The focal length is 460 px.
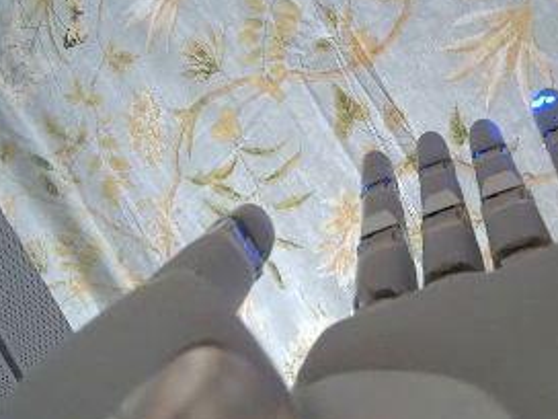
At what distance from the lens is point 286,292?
58.1cm

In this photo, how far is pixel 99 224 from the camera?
723 millimetres

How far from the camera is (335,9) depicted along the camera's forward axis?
19.57 inches

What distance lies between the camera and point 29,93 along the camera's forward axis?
76.3 cm

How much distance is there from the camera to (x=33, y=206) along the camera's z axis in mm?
778

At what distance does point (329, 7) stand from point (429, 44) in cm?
12.4

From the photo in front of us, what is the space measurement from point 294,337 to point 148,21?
16.27 inches

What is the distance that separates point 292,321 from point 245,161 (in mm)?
189

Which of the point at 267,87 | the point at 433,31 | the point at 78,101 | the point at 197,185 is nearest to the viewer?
the point at 433,31

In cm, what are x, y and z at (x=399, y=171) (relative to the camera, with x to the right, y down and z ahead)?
(13.2, -3.8, 48.3)

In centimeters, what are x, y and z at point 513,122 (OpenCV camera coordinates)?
(23.3, -8.0, 41.2)

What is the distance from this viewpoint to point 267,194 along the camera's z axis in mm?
577

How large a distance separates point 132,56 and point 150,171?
14.0 cm

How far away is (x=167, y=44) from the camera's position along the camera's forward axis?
625mm

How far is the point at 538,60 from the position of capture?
1.286 ft

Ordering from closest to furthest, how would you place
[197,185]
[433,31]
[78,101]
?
[433,31] → [197,185] → [78,101]

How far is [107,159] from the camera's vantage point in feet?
2.304

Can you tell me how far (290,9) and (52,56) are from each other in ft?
1.242

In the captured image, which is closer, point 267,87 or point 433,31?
point 433,31

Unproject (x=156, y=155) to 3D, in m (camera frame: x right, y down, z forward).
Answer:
(-0.150, -0.068, 0.658)

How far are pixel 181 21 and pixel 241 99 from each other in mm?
124

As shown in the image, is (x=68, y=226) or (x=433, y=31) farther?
(x=68, y=226)
